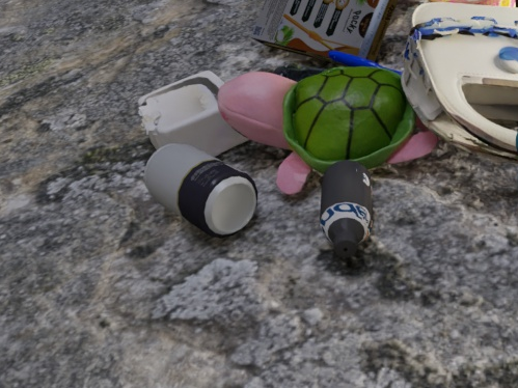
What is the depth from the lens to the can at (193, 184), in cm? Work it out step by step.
Edge pixels: (147, 162), (252, 217)
True size across the view ≈ 11.4 cm
Apparent size = √((252 − 147)² + (217 − 162)²) = 119 px
Focal length ≈ 950 px
Depth = focal length × true size / apparent size = 950 × 11.4 / 119 = 91.0 cm
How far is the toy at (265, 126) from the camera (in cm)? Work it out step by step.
Edge pixels: (223, 83), (425, 157)
True size across the view ≈ 21.5 cm
Apparent size = √((425 − 223)² + (157 − 83)²) = 215 px
Depth = focal length × true size / apparent size = 950 × 21.5 / 215 = 95.0 cm
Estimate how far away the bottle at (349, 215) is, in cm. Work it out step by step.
Edge pixels: (348, 160), (344, 258)
True size across the view ≈ 8.8 cm
Apparent size = √((348 − 344)² + (258 − 160)²) = 98 px
Depth = focal length × true size / apparent size = 950 × 8.8 / 98 = 85.3 cm
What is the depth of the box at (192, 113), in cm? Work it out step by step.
Edge pixels: (140, 117), (222, 83)
True size across the view ≈ 9.7 cm
Apparent size = √((222 − 140)² + (117 − 83)²) = 89 px
Depth = focal length × true size / apparent size = 950 × 9.7 / 89 = 103.5 cm
